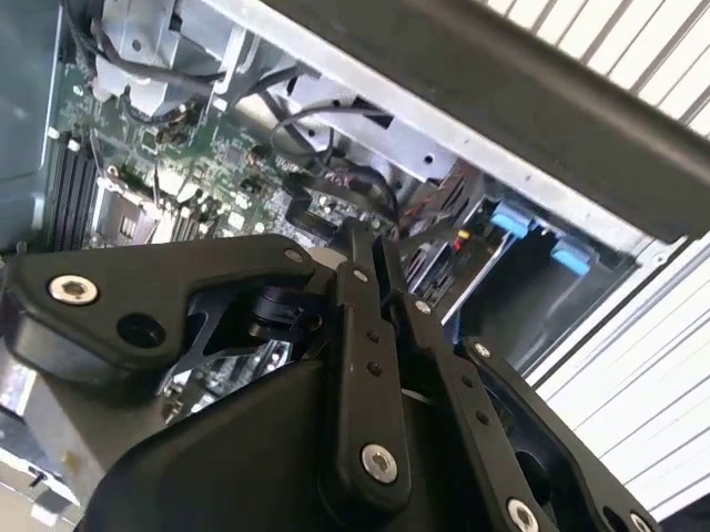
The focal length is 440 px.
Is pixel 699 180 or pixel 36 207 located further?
pixel 36 207

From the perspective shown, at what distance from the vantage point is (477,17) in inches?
6.34

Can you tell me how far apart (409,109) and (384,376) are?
0.406 ft

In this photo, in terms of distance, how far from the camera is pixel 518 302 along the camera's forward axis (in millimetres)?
282

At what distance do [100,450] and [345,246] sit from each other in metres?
0.093

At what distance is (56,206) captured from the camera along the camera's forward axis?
43.3cm

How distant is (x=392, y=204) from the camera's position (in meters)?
0.352

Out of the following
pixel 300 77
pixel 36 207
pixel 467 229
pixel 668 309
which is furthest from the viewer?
pixel 36 207

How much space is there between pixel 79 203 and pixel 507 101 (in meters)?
0.417

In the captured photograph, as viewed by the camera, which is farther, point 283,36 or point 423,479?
point 283,36

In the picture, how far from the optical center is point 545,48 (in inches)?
6.35

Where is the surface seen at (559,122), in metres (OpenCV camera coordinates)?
(0.077, -0.053, 0.162)

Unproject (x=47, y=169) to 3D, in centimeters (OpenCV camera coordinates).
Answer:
(-29.3, -9.1, 41.6)

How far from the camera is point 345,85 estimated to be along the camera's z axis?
177mm

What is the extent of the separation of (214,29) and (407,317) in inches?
8.49

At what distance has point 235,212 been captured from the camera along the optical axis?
1.268ft

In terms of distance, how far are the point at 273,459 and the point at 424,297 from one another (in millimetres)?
169

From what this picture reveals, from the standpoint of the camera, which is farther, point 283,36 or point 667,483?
point 667,483

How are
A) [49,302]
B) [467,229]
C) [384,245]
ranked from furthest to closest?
[467,229] → [384,245] → [49,302]

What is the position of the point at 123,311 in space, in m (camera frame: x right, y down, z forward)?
(-0.037, 0.008, 0.070)

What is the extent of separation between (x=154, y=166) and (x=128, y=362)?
0.369 meters

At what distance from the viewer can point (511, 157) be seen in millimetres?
172

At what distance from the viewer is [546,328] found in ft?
0.756
